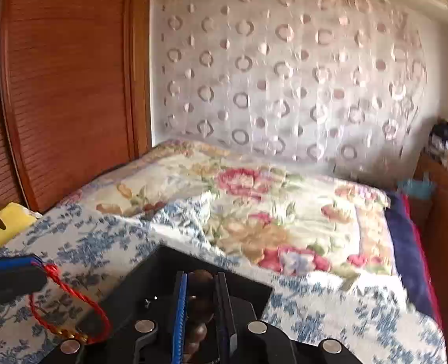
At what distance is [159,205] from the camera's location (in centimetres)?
92.4

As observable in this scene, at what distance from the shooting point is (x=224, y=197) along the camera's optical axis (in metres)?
1.016

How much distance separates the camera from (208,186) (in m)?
1.098

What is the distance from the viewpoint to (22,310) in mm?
186

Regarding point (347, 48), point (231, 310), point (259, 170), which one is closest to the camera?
point (231, 310)

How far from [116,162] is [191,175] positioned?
17.14 inches

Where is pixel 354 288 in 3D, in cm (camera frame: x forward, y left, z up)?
(56.8, -37.8, -28.2)

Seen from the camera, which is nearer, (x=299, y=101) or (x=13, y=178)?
(x=13, y=178)

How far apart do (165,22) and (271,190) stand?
1847 millimetres

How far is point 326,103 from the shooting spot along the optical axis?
1748mm

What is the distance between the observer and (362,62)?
4.891 ft

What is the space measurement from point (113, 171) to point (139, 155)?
34.4 cm

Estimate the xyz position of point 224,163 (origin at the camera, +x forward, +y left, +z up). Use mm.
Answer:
(1325, -2, 99)

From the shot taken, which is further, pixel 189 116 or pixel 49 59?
pixel 189 116

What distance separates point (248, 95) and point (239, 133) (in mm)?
343

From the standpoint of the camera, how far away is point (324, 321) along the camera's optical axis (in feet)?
0.725

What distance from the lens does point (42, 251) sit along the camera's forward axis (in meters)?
0.280
